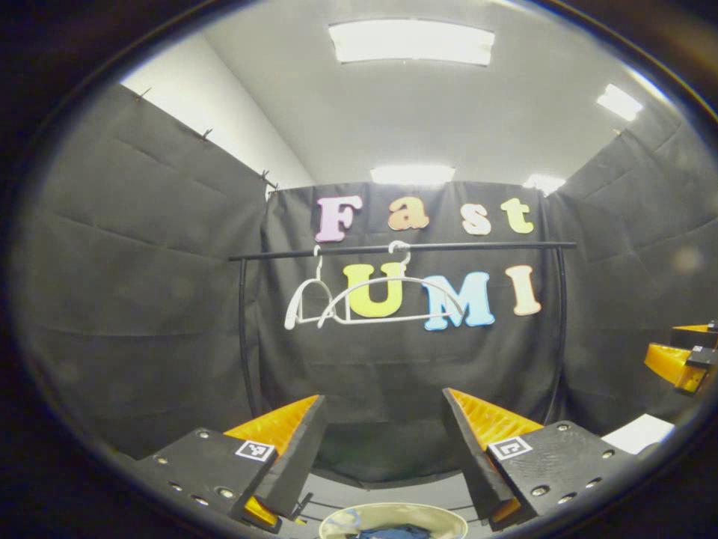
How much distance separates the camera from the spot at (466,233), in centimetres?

Close to 121.3 cm.

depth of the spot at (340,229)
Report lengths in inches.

It's about 55.2 in away.

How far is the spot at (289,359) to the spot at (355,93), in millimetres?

My estimate is 2591 mm.

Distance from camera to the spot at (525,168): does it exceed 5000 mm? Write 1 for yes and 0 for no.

0

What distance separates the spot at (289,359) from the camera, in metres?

Around 1.108 m.

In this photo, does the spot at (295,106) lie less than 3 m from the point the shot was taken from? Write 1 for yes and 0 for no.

1

